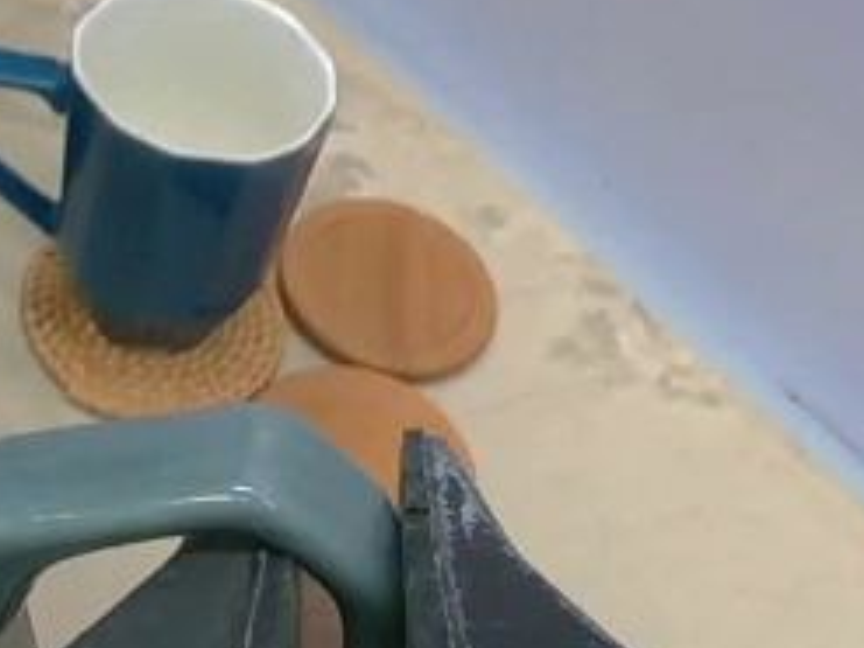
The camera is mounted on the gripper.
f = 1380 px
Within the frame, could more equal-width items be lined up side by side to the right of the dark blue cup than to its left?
yes

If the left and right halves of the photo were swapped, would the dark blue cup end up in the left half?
no

